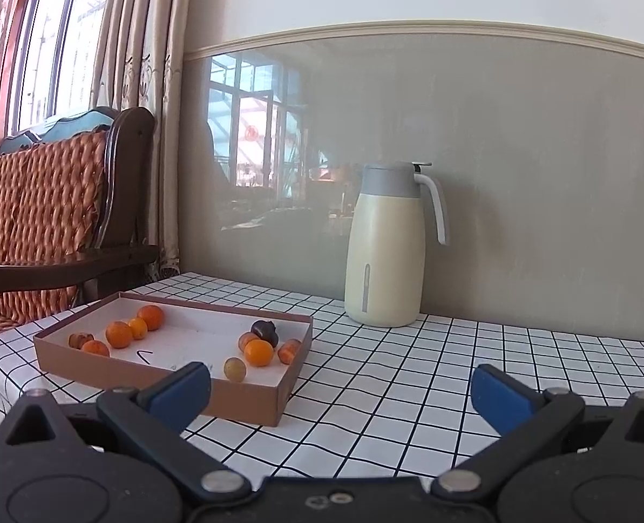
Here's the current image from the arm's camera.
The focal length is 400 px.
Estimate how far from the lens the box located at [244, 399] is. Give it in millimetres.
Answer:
374 millimetres
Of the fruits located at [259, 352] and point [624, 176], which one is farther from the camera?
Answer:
Point [624, 176]
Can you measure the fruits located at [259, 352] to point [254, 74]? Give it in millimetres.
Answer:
654 millimetres
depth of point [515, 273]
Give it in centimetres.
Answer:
69.2 centimetres
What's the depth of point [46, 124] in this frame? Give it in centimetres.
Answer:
127.2 centimetres
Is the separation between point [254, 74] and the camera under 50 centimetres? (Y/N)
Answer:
N
